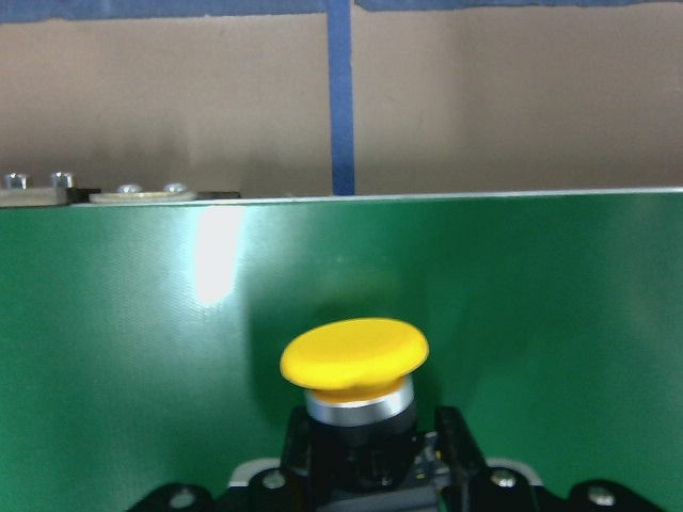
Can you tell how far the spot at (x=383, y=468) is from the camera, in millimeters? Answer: 126mm.
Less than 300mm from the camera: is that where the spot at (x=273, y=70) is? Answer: Yes.
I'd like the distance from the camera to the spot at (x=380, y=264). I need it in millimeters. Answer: 152mm.
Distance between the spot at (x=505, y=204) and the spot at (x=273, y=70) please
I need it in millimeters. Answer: 121mm.
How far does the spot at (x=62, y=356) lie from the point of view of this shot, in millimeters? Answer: 155mm.
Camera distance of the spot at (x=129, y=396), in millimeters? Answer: 157mm.
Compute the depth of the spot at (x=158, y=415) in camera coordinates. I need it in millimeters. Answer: 158mm.
